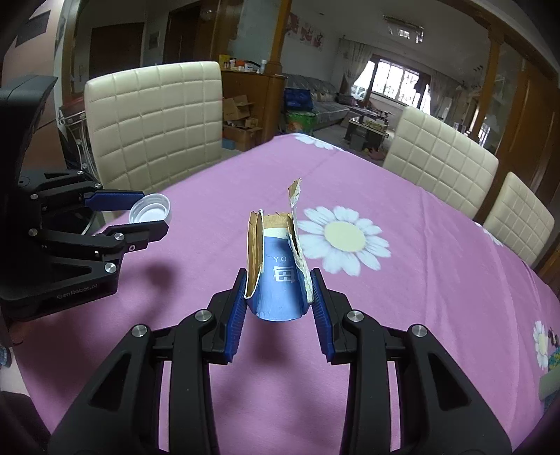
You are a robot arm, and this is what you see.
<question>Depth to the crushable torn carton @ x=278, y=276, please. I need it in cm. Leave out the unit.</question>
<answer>12.1</answer>
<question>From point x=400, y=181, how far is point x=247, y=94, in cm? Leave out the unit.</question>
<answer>213.7</answer>
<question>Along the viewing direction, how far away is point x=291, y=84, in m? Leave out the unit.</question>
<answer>3.180</answer>
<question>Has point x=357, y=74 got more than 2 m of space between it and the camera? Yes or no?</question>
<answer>Yes</answer>
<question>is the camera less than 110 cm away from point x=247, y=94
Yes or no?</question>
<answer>No</answer>
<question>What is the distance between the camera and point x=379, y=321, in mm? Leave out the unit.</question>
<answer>194</answer>
